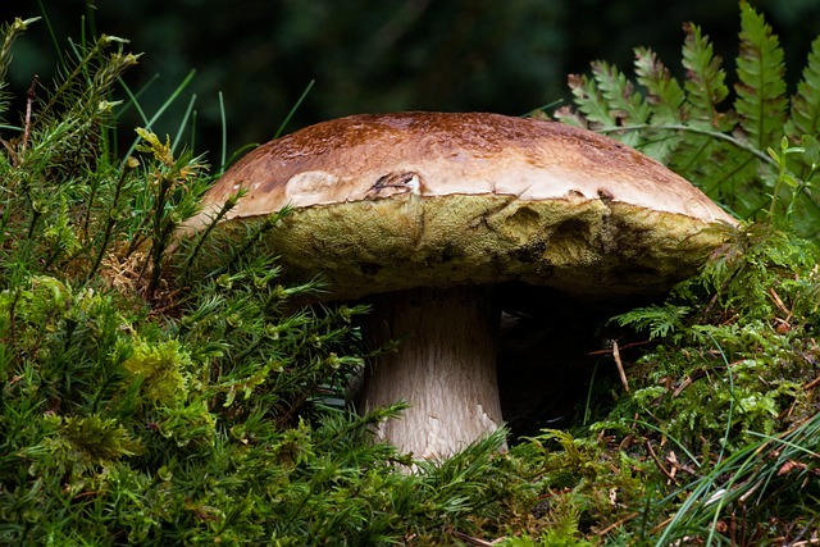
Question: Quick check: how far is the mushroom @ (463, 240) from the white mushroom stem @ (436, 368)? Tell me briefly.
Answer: 6.7 cm or so.

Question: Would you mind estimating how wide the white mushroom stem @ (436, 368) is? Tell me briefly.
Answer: Maybe 4.1 cm.

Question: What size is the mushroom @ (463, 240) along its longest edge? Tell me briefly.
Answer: Approximately 15.8 cm.

